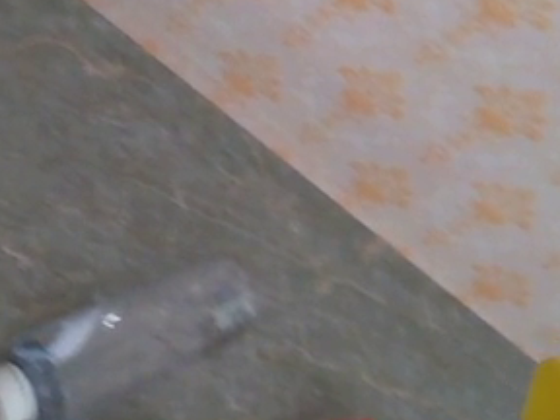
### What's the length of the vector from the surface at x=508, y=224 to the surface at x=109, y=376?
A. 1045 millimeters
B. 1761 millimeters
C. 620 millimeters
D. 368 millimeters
D

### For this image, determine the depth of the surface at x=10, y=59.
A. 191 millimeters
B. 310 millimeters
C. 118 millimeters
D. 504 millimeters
D

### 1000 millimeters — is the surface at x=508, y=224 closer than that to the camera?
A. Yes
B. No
A

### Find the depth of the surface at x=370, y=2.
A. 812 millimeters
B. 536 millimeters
B

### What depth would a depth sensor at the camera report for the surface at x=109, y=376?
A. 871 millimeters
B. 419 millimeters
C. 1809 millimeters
B

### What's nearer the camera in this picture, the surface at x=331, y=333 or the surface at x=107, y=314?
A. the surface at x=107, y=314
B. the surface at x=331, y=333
A

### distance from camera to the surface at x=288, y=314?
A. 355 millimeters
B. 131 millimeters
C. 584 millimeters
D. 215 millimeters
C

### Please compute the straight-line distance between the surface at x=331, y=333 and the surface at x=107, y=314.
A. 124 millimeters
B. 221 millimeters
B

